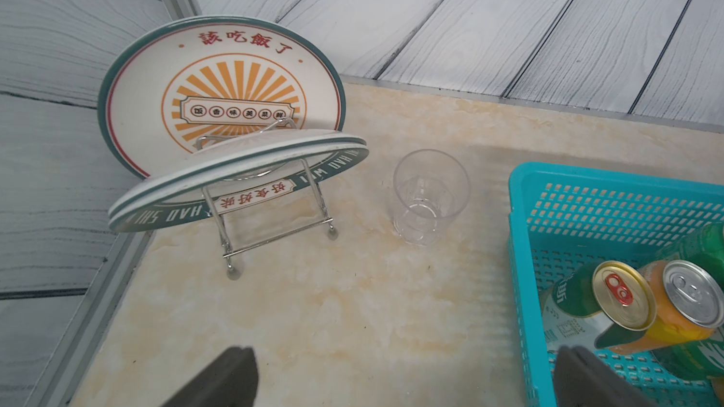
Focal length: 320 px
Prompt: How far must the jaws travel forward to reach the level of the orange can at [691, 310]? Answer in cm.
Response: Approx. 12.7 centimeters.

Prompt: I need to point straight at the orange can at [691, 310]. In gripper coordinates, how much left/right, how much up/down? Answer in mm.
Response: It's 246 millimeters to the right and 130 millimeters down.

